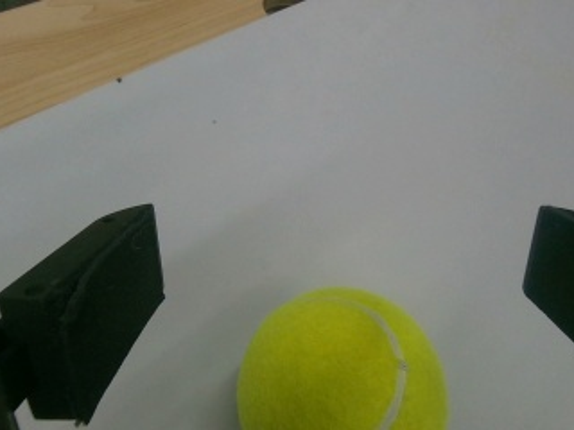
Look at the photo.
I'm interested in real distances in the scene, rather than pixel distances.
1. How far is point (497, 344) located from point (226, 138)? Roughly is fine.
7 in
2. Of point (497, 344) and point (368, 42), which is a longer way from the camera?
point (368, 42)
3. Along the viewing direction, how far away is point (63, 221)? Roughly is fine.
7 in
4. Guess how far point (426, 54) is from the lens. Roughly is fine.
10 in
5. Looking at this photo, would you say point (393, 43) is nearer to the camera than point (226, 138)?
no
6. How far is point (318, 83) from where the picture was taken? Roughly is fine.
9 in
